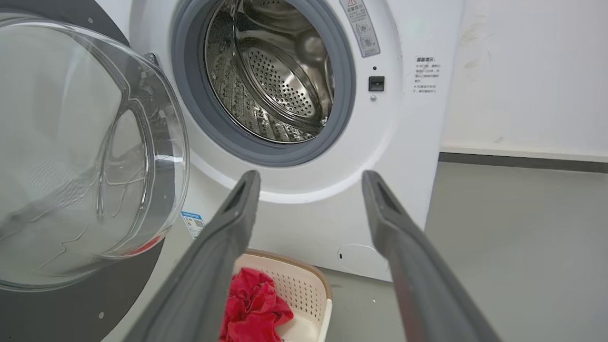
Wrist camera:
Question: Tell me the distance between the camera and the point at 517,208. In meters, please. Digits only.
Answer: 0.780

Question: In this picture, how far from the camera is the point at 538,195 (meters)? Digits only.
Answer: 0.808

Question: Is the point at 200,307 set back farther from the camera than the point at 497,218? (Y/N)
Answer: N

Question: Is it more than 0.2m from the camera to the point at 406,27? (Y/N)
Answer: Y

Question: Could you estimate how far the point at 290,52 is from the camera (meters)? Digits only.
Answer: 0.767

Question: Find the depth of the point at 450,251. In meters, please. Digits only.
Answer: 0.688

